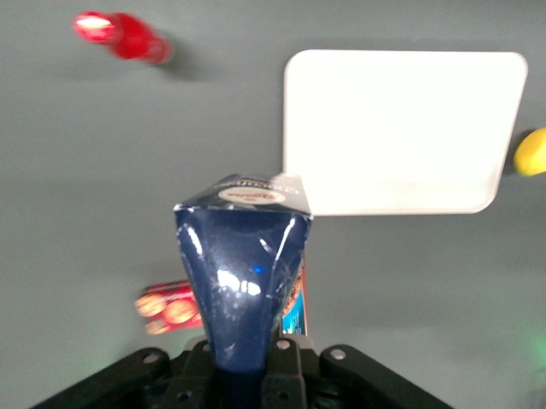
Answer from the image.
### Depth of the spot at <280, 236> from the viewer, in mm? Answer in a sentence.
The distance from the camera to the spot at <280, 236> is 95 mm.

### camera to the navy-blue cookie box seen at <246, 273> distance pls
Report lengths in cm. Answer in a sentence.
The navy-blue cookie box seen at <246, 273> appears at a camera distance of 9.4 cm.

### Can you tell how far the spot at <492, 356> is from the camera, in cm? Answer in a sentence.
In this image, the depth of the spot at <492, 356> is roughly 57.6 cm.

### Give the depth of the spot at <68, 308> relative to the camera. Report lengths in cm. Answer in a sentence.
The distance from the camera to the spot at <68, 308> is 50.6 cm.

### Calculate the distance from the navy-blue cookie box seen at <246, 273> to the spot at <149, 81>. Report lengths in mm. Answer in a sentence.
Taking depth into account, the navy-blue cookie box seen at <246, 273> and the spot at <149, 81> are 379 mm apart.

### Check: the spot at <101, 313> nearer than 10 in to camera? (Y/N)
N

